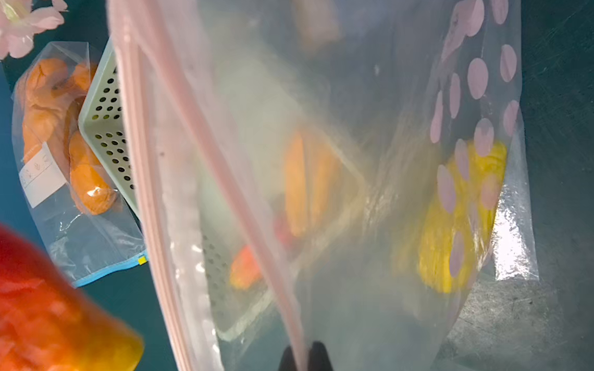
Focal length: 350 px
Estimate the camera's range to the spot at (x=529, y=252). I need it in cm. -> 31.6 cm.
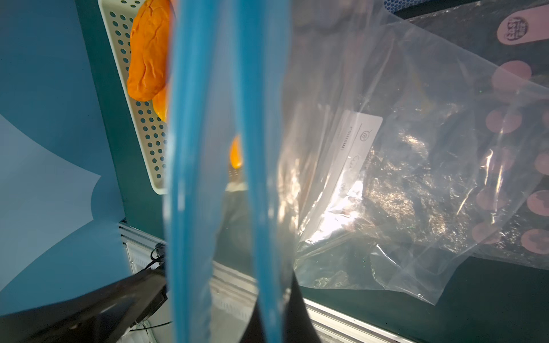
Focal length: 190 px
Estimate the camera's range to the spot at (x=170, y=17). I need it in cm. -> 28.5 cm.
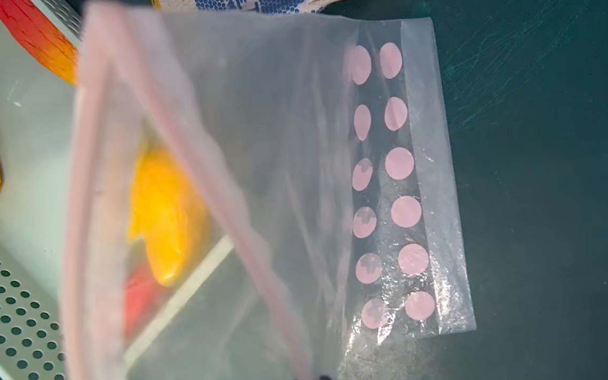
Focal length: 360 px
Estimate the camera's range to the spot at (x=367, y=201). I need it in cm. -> 32.6 cm.
